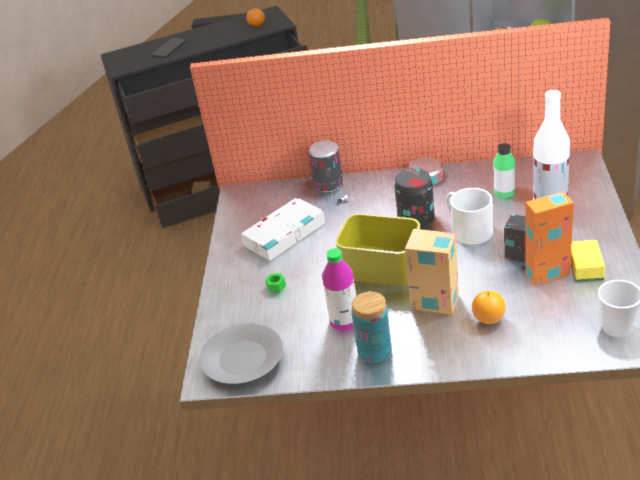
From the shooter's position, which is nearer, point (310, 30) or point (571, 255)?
point (571, 255)

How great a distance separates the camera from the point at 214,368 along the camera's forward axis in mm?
1822

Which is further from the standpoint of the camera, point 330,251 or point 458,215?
point 458,215

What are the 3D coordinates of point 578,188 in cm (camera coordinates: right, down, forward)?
(60.6, -12.1, 215.4)

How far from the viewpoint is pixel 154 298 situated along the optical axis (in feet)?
10.53

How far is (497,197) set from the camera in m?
2.17

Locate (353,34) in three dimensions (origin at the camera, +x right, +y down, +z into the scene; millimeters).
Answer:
(171, -1048, 4685)

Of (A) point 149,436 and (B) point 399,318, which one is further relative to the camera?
(A) point 149,436

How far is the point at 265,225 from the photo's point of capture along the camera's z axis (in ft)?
7.01

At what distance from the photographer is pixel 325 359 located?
5.957ft

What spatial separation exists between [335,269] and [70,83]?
3.06 metres

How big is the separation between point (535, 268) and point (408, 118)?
557 millimetres

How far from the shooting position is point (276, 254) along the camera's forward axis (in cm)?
209.6

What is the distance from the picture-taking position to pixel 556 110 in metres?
1.93

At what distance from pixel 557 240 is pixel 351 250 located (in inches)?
16.64

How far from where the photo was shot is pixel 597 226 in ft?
6.67

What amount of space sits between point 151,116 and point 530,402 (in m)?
1.62
